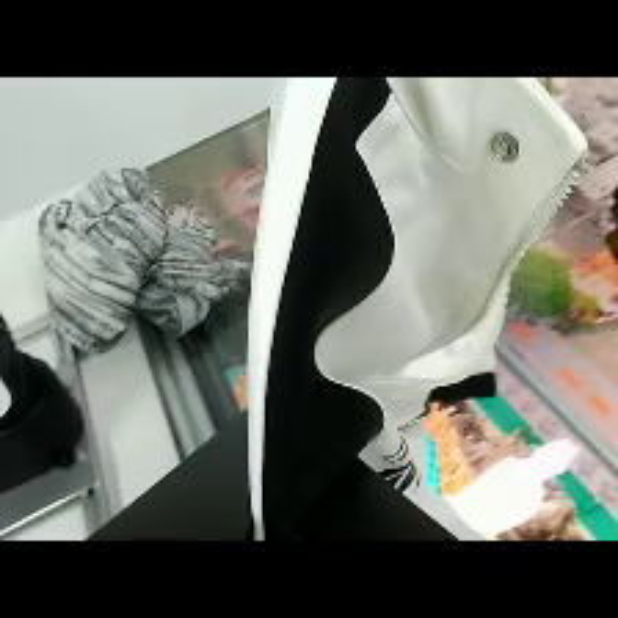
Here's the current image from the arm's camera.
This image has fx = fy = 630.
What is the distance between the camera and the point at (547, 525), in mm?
484 millimetres.
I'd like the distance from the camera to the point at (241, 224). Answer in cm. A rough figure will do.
88 centimetres.
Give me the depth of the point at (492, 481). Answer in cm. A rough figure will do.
52 centimetres.
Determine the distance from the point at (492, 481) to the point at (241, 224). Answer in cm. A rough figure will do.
51 centimetres.
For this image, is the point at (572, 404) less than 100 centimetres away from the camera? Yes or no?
Yes.
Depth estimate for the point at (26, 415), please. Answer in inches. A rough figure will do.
24 inches.
